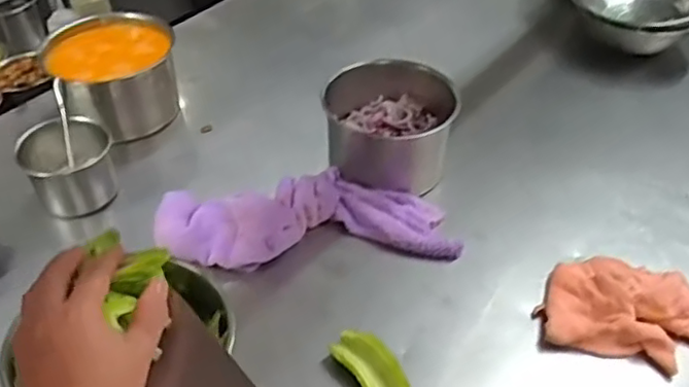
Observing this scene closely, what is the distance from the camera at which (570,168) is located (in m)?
0.867

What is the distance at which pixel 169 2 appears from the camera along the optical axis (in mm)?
2167

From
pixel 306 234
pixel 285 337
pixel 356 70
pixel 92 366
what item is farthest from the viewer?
pixel 356 70

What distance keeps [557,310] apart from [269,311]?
1.042 ft

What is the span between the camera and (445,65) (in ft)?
4.327

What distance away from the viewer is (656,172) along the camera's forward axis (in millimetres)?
889

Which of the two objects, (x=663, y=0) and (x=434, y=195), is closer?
(x=434, y=195)

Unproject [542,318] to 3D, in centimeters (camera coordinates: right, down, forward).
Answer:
(21.6, 13.7, 71.3)

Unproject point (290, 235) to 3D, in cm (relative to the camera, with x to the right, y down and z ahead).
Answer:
(-6.6, 5.2, 78.9)

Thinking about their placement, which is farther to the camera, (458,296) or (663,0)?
(663,0)

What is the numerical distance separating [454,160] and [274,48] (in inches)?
24.76

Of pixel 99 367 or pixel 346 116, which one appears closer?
pixel 99 367

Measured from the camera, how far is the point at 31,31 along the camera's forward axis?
1307 mm

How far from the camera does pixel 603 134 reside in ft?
3.002

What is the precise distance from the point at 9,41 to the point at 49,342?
108.4cm

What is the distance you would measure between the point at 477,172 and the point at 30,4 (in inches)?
39.10

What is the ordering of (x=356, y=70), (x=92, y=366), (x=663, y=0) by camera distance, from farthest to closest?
1. (x=663, y=0)
2. (x=356, y=70)
3. (x=92, y=366)

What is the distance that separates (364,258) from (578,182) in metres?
0.303

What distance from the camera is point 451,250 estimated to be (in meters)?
0.778

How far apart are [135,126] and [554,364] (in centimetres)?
67.9

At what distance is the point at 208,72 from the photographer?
1.310 metres

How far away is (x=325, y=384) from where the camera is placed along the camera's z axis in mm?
650

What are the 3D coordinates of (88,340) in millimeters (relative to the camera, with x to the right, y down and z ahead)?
(-167, 96, 409)
